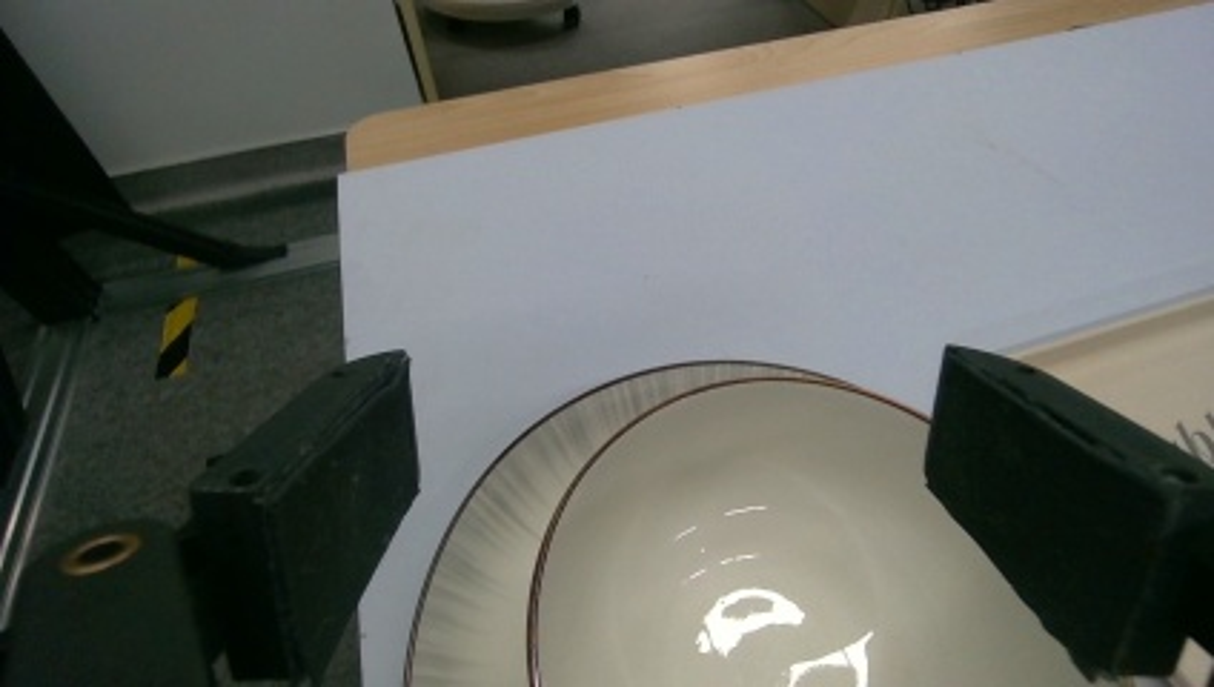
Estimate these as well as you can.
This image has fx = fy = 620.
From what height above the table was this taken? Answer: 20.5 cm
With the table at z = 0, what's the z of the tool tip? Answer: 11.2 cm
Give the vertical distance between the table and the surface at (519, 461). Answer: 2.8 cm
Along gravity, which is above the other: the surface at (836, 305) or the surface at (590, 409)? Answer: the surface at (590, 409)
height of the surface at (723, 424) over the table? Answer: 1.9 cm
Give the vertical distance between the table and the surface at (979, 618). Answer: 1.7 cm
